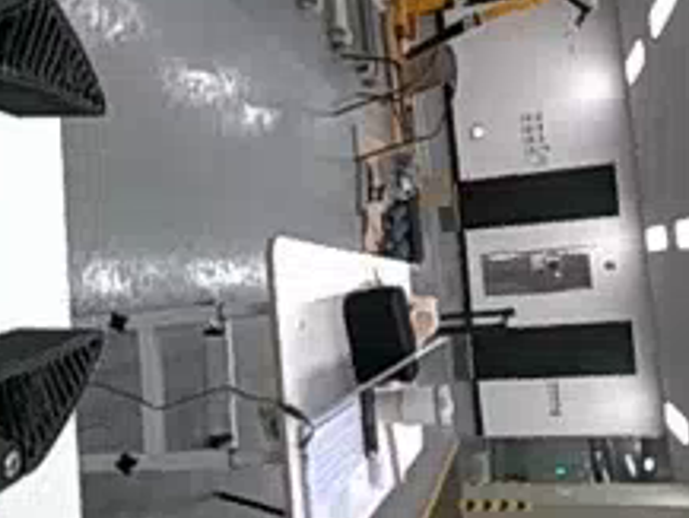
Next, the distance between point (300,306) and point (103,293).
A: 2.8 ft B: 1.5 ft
A: 2.8 ft

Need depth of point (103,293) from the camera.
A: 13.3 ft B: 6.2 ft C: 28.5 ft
B: 6.2 ft

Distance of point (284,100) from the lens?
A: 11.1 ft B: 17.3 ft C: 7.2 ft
A: 11.1 ft

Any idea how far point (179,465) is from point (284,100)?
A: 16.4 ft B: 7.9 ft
B: 7.9 ft

